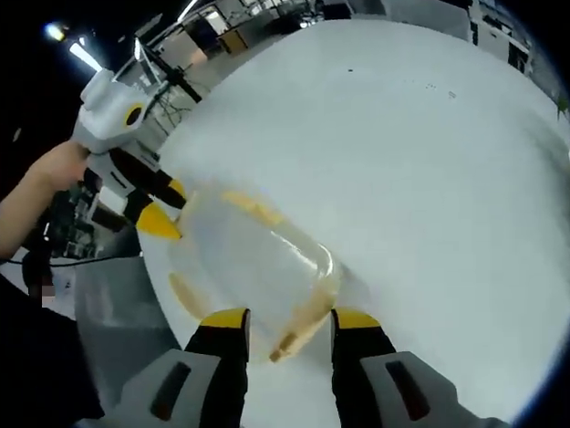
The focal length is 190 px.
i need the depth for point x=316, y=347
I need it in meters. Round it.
Roughly 0.16 meters
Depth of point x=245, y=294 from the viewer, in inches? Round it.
Roughly 8 inches
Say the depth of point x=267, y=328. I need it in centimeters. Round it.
Roughly 19 centimeters
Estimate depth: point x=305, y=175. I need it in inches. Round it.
Roughly 10 inches
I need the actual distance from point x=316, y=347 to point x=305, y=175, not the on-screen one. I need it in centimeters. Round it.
Roughly 20 centimeters
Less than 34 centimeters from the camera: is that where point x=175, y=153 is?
No
